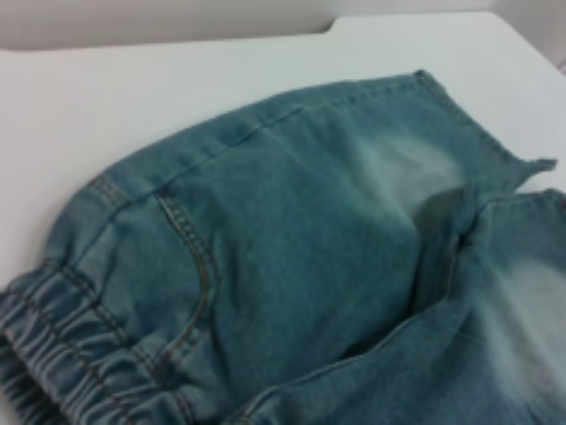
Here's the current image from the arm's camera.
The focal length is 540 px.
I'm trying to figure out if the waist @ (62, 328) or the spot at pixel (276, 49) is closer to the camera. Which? waist @ (62, 328)
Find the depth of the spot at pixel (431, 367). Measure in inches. 12.8
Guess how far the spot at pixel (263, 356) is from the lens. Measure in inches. 10.8
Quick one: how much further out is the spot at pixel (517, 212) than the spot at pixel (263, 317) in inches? 7.5
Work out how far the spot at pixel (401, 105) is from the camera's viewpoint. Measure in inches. 20.1
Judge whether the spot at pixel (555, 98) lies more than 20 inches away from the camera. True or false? True.
